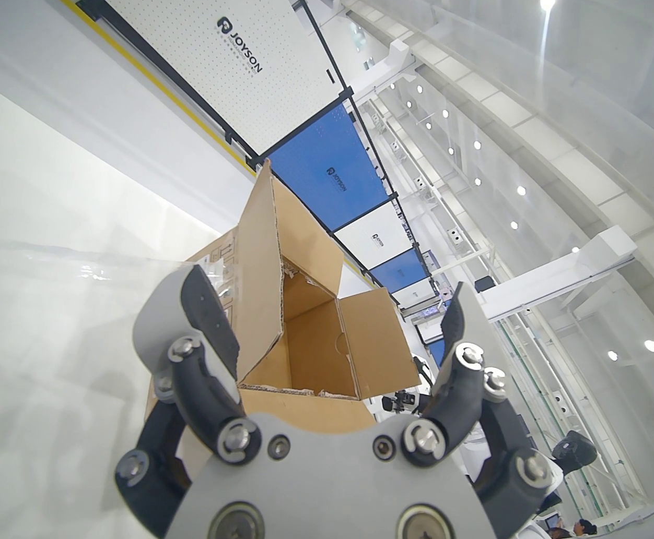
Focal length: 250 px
Question: Depth estimate for the surface at x=587, y=218, please. (in feet) Just the number.
Answer: 14.6

Question: What's the camera depth reading for the surface at x=587, y=362? (in feet) Just the number.
Answer: 16.9

Question: Which object has the greater depth, the surface at x=199, y=197 or the surface at x=319, y=180?
Answer: surface at x=319, y=180

Question: how far away is the surface at x=101, y=61 from the camera in this shot
(in feet) Just the number.
Answer: 4.3

Question: Could you estimate how far the surface at x=504, y=330 is from the camera? (in feet) Just the number.
Answer: 20.2

Question: Please estimate how far the surface at x=587, y=362 lies from the surface at x=101, y=61. (in feet) Just the number.
Answer: 29.1

